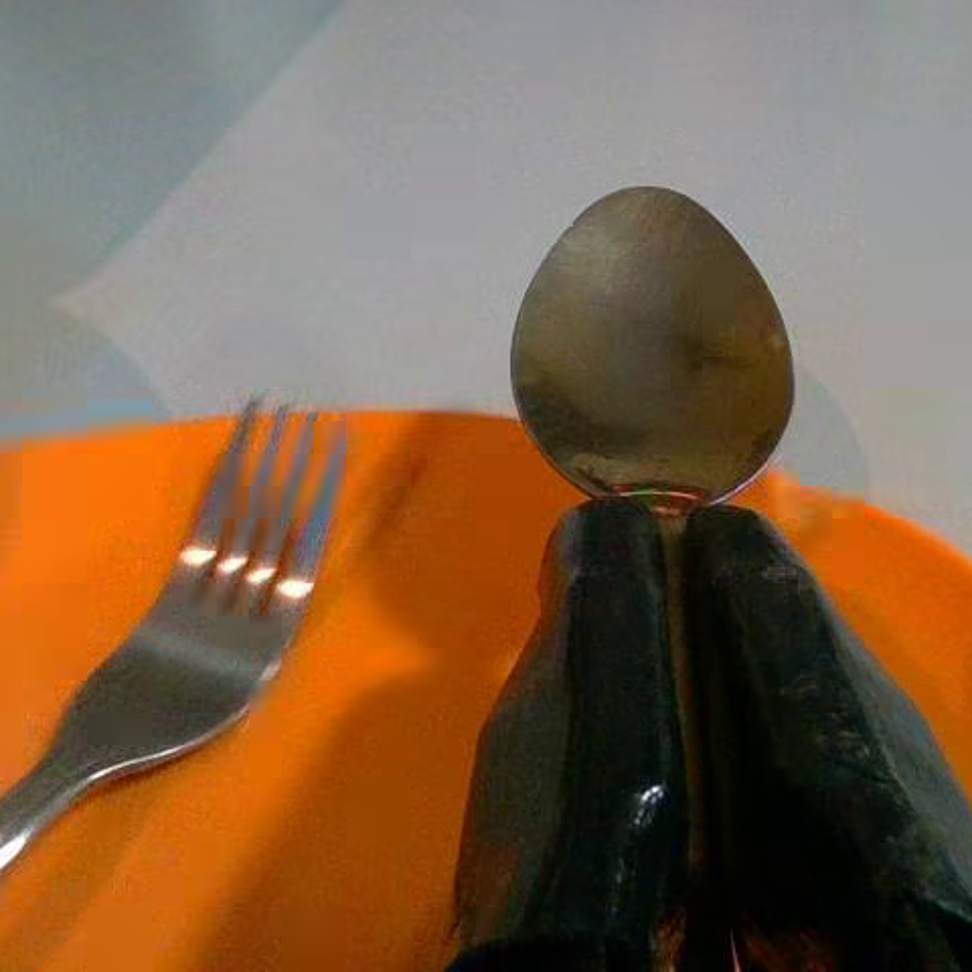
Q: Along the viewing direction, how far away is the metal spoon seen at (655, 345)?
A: 12.1 cm.
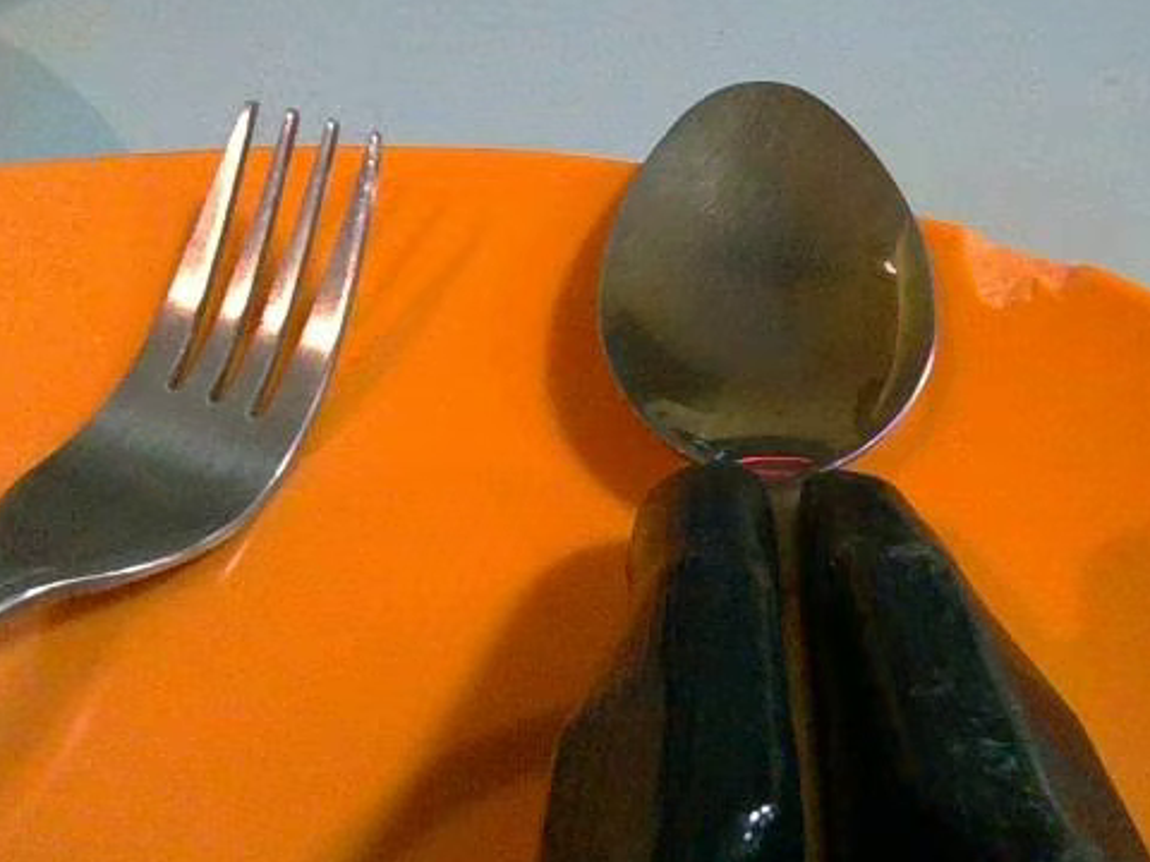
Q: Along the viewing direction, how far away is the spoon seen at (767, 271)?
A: 11.6 cm.
